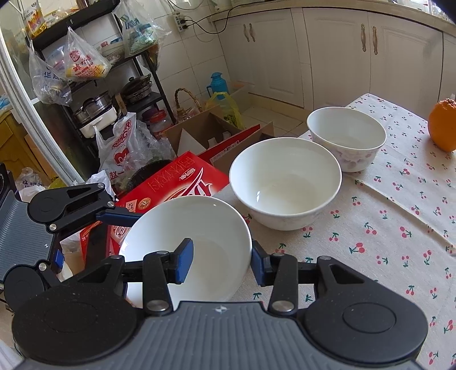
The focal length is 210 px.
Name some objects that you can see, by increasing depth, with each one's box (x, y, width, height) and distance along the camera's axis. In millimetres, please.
- red cardboard box: [81, 152, 148, 108]; 544 mm
- white plastic bag: [64, 27, 48, 54]; 715 mm
- white kitchen cabinet: [303, 8, 68, 101]; 728 mm
- white plastic bag: [94, 112, 69, 71]; 981 mm
- brown cardboard box: [164, 106, 78, 47]; 990 mm
- wicker basket: [175, 88, 28, 34]; 1135 mm
- black metal shelf: [127, 92, 36, 21]; 1182 mm
- white kitchen cabinet: [219, 9, 85, 98]; 1188 mm
- yellow plastic bag: [205, 92, 40, 38]; 1192 mm
- red-lidded plastic jar: [148, 110, 24, 29]; 1265 mm
- blue thermos jug: [207, 72, 22, 28]; 1422 mm

